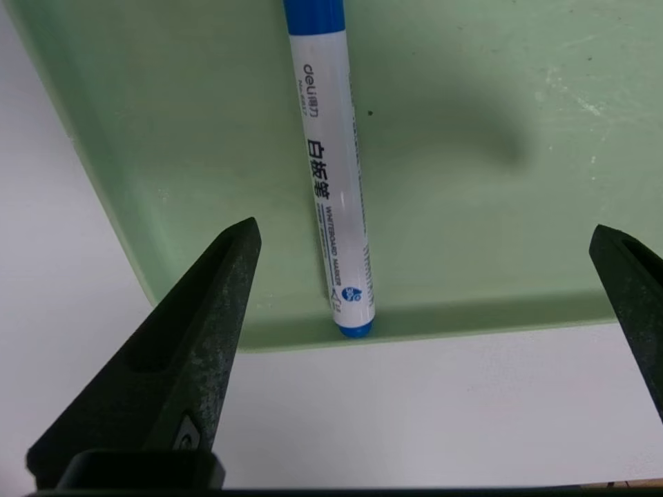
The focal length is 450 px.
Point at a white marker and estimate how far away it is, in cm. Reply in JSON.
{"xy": [318, 32], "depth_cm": 11.4}
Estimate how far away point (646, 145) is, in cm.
14.8
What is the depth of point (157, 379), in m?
0.072
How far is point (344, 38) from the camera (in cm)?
12.0
